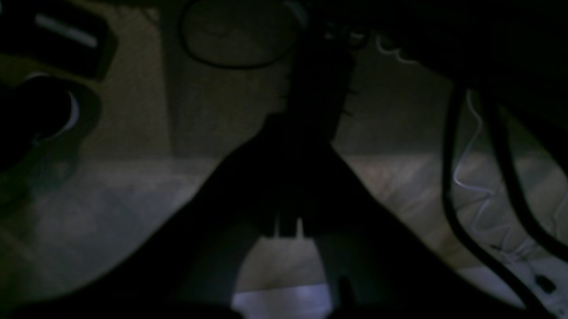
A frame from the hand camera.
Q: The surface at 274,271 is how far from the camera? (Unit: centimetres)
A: 90.6
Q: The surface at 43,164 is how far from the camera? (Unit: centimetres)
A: 66.6
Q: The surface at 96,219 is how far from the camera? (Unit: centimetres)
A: 78.0
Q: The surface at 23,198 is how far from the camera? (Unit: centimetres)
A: 71.0
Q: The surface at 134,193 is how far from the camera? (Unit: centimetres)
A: 74.9
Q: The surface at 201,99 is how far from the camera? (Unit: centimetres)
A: 63.5
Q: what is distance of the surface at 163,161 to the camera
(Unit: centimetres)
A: 70.7
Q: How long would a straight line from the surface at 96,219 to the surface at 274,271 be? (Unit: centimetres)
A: 51.8
